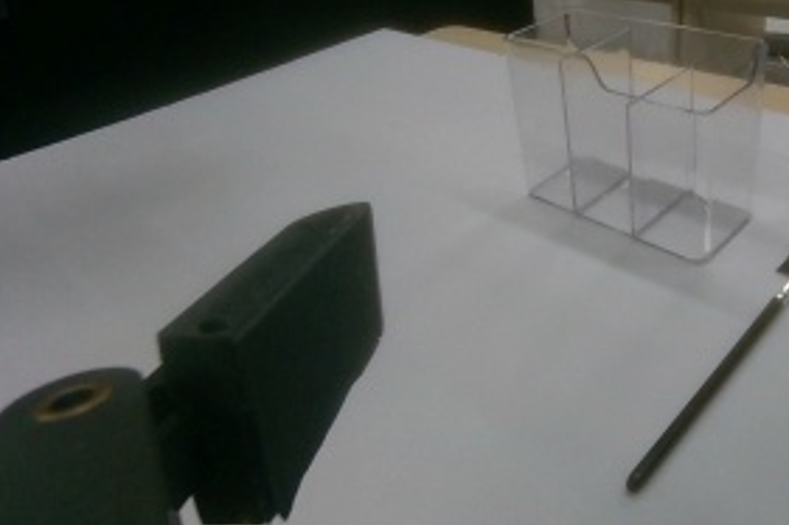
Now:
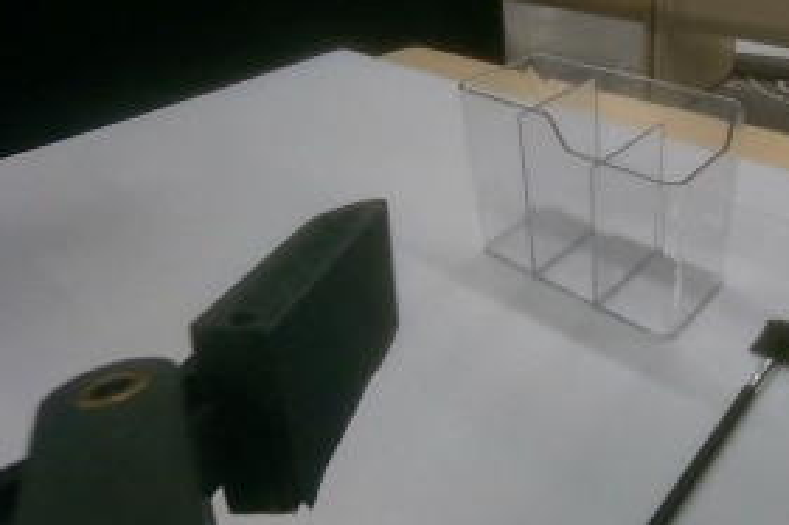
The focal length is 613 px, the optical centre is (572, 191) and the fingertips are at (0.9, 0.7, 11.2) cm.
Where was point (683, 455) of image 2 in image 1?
[714, 356]
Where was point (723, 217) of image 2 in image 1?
[750, 151]
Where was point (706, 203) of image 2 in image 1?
[734, 134]
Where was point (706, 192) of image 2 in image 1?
[734, 123]
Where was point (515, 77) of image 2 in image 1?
[555, 29]
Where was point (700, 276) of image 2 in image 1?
[730, 211]
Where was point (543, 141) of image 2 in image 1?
[583, 82]
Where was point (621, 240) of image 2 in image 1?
[656, 183]
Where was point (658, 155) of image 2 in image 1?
[689, 98]
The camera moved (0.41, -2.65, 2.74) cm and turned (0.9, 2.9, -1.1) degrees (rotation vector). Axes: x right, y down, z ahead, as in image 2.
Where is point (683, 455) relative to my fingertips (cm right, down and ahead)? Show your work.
Match in image 1: (714, 356)
Lens distortion: small
With the camera's turn undone = (714, 356) rotated by (-0.9, -2.9, 1.1) degrees = (679, 367)
Disparity in y = 367 - 455 = -88 px
Pixels from centre = 367 - 191 = 176 px
Depth = (focal length · move down - pixels from centre · move ahead) / disparity = (613 · (-2.65) - 176 · 2.74) / (-88) = (-1624.45 - 482.24) / (-88) = -2106.69 / (-88) = 23.9 cm
Right of the camera = (x - centre x) · depth / focal length = (683 - 572) · 23.9 / 613 = 4.3 cm
Down from the camera = (y - centre y) · depth / focal length = (455 - 191) · 23.9 / 613 = 10.3 cm
Offset = (right, down, depth) - fingertips = (4.3, 10.3, 23.9) - (0.9, 0.7, 11.2) = (3.4, 9.6, 12.7) cm
If I closed now, would that point be between the fingertips? no
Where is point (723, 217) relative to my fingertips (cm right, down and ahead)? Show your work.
Match in image 1: (750, 151)
Lens distortion: small
With the camera's turn undone = (750, 151) rotated by (-0.9, -2.9, 1.1) degrees = (717, 164)
Disparity in y = 164 - 217 = -53 px
Pixels from centre = 164 - 191 = -27 px
Depth = (focal length · move down - pixels from centre · move ahead) / disparity = (613 · (-2.65) - (-27) · 2.74) / (-53) = (-1624.45 - (-73.98)) / (-53) = -1550.47 / (-53) = 29.3 cm
Right of the camera = (x - centre x) · depth / focal length = (723 - 572) · 29.3 / 613 = 7.2 cm
Down from the camera = (y - centre y) · depth / focal length = (217 - 191) · 29.3 / 613 = 1.2 cm
Offset = (right, down, depth) - fingertips = (7.2, 1.2, 29.3) - (0.9, 0.7, 11.2) = (6.3, 0.5, 18.1) cm
If I closed now, would that point be between the fingertips? no
